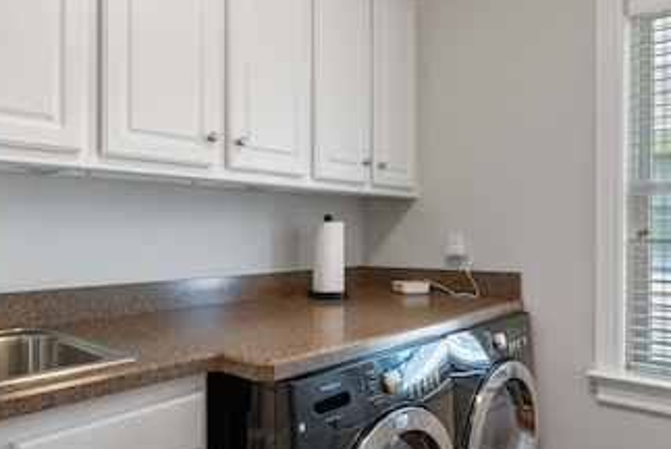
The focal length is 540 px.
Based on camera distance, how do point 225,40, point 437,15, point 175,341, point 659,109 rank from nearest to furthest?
point 175,341, point 225,40, point 659,109, point 437,15

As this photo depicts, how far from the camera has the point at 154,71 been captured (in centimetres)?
145

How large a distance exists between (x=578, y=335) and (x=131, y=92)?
5.99ft

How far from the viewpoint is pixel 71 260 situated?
1.62 metres

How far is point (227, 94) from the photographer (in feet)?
5.49

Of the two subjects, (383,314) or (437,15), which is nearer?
(383,314)

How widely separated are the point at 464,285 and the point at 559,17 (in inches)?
44.5

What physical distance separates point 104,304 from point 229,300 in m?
0.52

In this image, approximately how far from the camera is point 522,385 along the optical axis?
2.06m

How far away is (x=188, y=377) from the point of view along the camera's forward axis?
1156mm

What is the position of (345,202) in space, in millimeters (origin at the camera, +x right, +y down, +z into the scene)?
(33, -104, 2693)

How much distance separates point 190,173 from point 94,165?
30 cm

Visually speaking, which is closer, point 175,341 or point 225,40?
point 175,341

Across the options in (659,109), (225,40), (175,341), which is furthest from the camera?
(659,109)

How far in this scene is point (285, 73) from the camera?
1.87 m

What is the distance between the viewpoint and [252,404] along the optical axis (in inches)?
45.7

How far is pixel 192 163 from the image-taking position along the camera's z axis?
61.5 inches

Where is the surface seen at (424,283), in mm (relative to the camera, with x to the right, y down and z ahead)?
(367, 257, 2391)

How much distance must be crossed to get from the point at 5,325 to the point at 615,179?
2093 millimetres

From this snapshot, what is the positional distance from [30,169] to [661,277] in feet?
6.91

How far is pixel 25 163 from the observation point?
4.04ft

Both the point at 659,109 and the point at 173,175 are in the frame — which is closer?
the point at 173,175

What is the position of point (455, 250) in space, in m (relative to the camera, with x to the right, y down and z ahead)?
(0.51, 0.12, 2.45)
